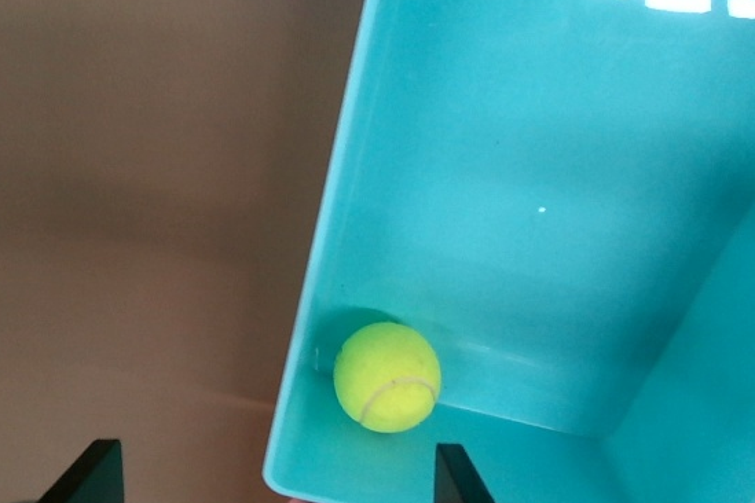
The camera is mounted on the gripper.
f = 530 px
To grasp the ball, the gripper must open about 64 mm.
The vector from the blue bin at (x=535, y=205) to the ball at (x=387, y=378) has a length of 131 mm.
